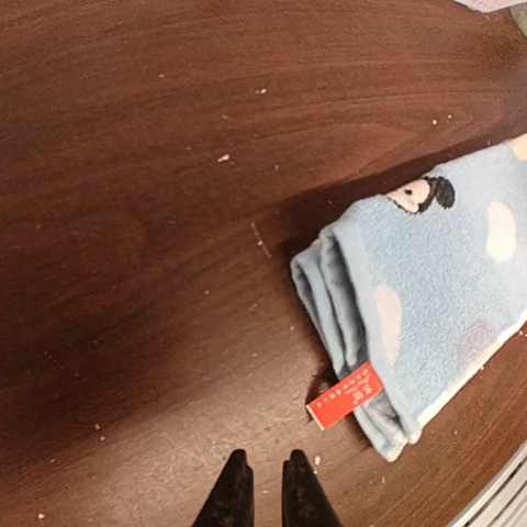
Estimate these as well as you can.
Image-space vertical direction needed to move the towel near (436, 268) onto the orange tag: up or down?
1. down
2. up
1.
Holding the camera still, in which sideways direction must the orange tag be moved to be centred in the image?
1. right
2. left
2.
